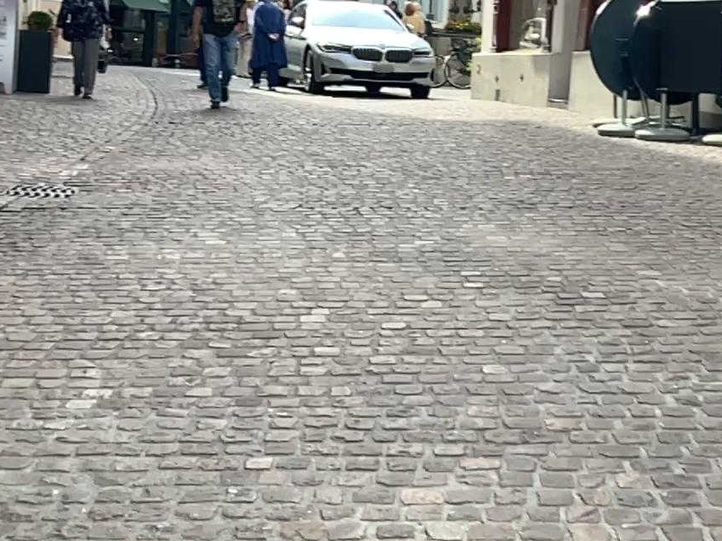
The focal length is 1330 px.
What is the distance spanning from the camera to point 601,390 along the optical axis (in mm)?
4039

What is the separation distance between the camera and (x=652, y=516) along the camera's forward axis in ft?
10.1

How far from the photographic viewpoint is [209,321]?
4.90 meters

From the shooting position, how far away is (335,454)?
3500 mm

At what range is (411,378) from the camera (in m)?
4.18

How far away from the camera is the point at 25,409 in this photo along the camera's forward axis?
3882 millimetres

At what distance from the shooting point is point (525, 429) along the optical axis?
3.69 m

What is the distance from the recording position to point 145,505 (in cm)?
319
